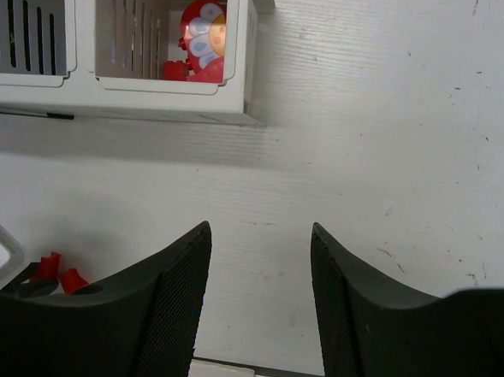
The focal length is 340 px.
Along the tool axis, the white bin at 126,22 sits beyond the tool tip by 0.138 m.
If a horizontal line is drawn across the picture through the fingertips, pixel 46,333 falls below it.
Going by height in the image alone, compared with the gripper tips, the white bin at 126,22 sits higher.
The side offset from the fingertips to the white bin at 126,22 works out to 0.090 m left.
